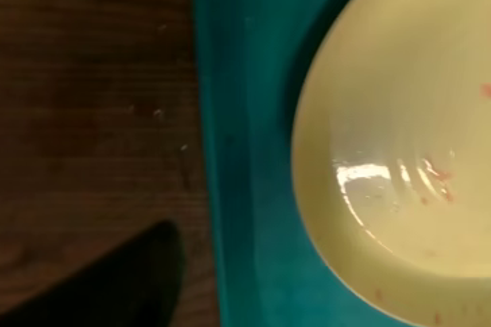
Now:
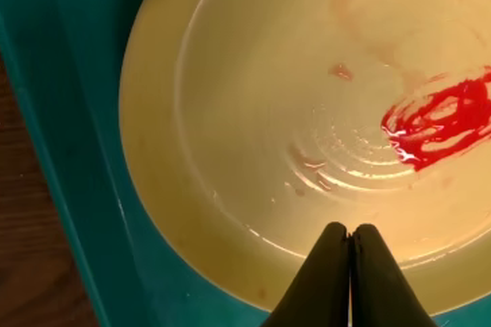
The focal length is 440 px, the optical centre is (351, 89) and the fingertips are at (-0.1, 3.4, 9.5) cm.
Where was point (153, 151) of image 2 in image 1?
[311, 149]
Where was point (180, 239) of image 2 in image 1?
[318, 235]
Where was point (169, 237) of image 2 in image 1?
[311, 232]
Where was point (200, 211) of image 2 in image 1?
[333, 209]
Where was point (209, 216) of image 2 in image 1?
[339, 215]
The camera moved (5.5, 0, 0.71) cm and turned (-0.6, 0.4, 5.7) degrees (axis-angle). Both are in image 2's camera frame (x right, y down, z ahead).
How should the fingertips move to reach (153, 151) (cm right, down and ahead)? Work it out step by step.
Match in image 1: (311, 149)
Lens distortion: small
With the camera's turn undone = (311, 149) rotated by (0.6, -0.4, -5.7) degrees = (314, 148)
Shift in x = 314 - 153 = 161 px
Pixels from centre = 314 - 351 = -37 px
Depth = (focal length · move right - pixels from centre · move ahead) / shift = (440 · 5.5 - (-37) · 0.71) / 161 = (2420 - (-26.27)) / 161 = 2446.27 / 161 = 15.2 cm
Right of the camera = (x - centre x) · depth / focal length = (153 - 351) · 15.2 / 440 = -6.8 cm
Down from the camera = (y - centre y) · depth / focal length = (151 - 89) · 15.2 / 440 = 2.1 cm
Offset = (right, down, depth) - fingertips = (-6.8, 2.1, 15.2) - (-0.1, 3.4, 9.5) = (-6.7, -1.3, 5.7) cm
Between the fingers? no
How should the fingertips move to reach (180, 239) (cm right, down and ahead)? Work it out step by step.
Match in image 1: (318, 235)
Lens distortion: small
With the camera's turn undone = (318, 235) rotated by (0.6, -0.4, -5.7) degrees = (329, 233)
Shift in x = 329 - 180 = 149 px
Pixels from centre = 329 - 351 = -22 px
Depth = (focal length · move right - pixels from centre · move ahead) / shift = (440 · 5.5 - (-22) · 0.71) / 149 = (2420 - (-15.62)) / 149 = 2435.62 / 149 = 16.3 cm
Right of the camera = (x - centre x) · depth / focal length = (180 - 351) · 16.3 / 440 = -6.3 cm
Down from the camera = (y - centre y) · depth / focal length = (239 - 89) · 16.3 / 440 = 5.6 cm
Offset = (right, down, depth) - fingertips = (-6.3, 5.6, 16.3) - (-0.1, 3.4, 9.5) = (-6.2, 2.2, 6.8) cm
Between the fingers? no
